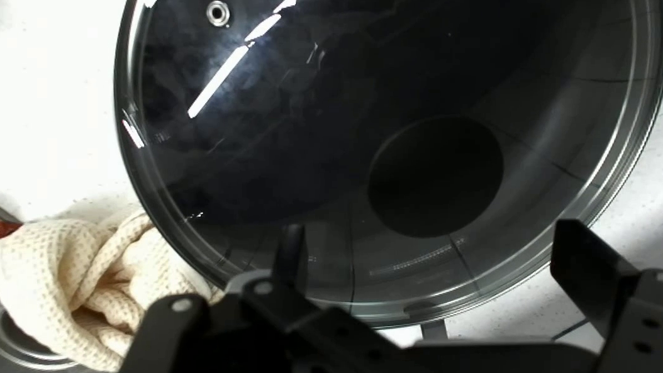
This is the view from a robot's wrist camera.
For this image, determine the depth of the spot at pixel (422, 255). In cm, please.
32.9 cm
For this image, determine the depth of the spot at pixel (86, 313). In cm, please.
29.1 cm
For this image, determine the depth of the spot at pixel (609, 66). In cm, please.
25.8 cm
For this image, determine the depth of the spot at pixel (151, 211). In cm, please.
23.9 cm
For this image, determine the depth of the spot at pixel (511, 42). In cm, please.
27.1 cm
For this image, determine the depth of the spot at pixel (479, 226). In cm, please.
32.3 cm
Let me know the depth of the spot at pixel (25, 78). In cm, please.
26.4 cm
